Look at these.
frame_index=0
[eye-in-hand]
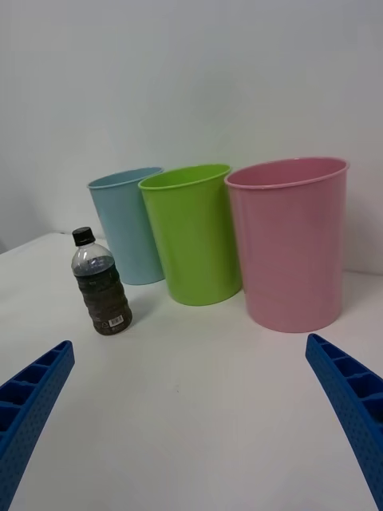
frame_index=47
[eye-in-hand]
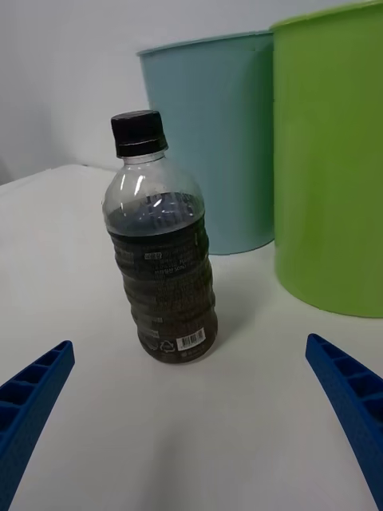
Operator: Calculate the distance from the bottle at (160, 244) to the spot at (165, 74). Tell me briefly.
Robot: Close to 19.6 cm.
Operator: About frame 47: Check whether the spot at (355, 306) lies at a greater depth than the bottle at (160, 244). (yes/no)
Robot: yes
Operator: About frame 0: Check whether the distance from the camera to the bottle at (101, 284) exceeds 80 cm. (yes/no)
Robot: no
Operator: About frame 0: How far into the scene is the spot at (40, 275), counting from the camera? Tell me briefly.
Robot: I'd say 84.1 cm.
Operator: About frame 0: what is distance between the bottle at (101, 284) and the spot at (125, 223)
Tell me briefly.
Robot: I get 17.1 cm.
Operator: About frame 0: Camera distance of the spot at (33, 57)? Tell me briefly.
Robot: About 81.3 cm.
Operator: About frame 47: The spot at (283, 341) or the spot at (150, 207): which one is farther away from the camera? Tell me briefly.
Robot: The spot at (283, 341).
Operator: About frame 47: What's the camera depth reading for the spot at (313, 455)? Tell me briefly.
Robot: The spot at (313, 455) sits about 18.4 cm away.
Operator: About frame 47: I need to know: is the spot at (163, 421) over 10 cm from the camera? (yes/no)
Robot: yes
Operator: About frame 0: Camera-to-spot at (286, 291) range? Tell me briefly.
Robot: Looks like 43.2 cm.
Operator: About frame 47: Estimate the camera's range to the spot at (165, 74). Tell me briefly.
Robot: I'd estimate 29.6 cm.
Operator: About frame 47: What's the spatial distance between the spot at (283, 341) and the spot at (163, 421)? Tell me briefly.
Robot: Somewhere around 11.5 cm.
